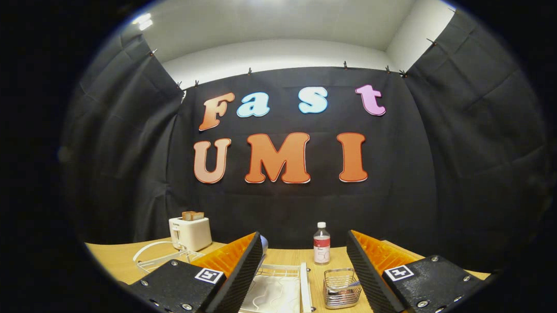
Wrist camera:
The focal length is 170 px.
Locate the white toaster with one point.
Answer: [190, 232]
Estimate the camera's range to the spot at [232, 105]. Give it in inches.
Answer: 45.0 inches
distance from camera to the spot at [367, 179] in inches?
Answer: 31.5 inches
